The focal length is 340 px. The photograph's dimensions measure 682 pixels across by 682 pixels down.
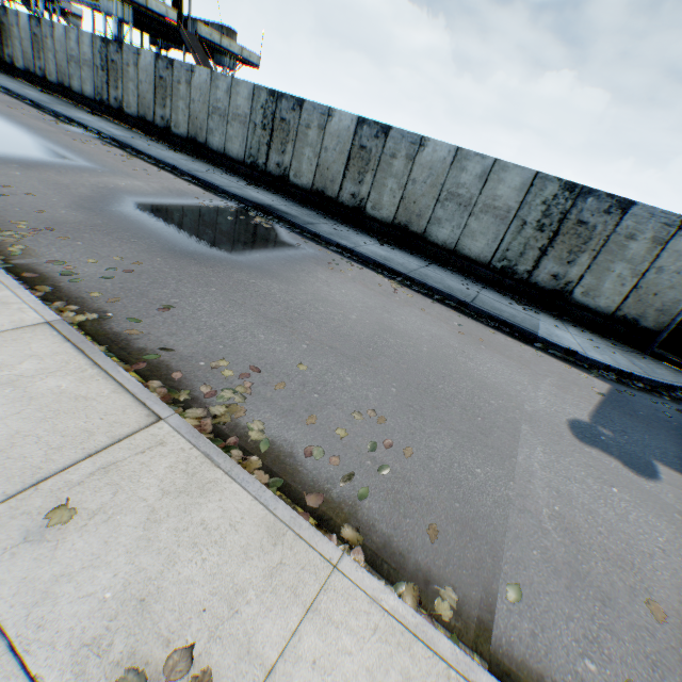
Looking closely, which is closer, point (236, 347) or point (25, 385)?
point (25, 385)

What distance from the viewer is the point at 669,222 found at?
867 centimetres

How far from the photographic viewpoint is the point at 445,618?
250cm

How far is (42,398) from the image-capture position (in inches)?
111

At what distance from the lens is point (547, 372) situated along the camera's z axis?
275 inches

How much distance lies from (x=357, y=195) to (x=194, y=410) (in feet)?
36.7

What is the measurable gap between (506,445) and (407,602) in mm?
2653

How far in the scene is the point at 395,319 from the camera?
700cm

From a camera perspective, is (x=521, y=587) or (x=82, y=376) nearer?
(x=521, y=587)

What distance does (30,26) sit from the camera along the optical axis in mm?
19234

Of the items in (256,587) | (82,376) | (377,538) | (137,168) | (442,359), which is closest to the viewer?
(256,587)

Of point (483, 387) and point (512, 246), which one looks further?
point (512, 246)

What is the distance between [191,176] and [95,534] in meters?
13.1

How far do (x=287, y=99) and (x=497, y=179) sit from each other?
8367 mm

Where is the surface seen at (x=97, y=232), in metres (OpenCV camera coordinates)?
(-4.50, -2.00, 6.30)

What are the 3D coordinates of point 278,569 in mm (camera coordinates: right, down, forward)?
(-413, 1516, 2262)

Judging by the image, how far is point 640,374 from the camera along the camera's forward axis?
801 centimetres

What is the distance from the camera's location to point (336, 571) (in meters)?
2.36

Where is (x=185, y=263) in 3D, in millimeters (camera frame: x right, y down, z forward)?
(-2861, -1426, 6293)

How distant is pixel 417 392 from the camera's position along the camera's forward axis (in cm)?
492

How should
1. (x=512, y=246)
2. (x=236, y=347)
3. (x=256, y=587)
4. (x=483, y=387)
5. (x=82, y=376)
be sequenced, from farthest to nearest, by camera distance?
(x=512, y=246) > (x=483, y=387) > (x=236, y=347) > (x=82, y=376) > (x=256, y=587)

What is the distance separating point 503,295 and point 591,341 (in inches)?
102

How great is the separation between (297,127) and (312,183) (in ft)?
6.82
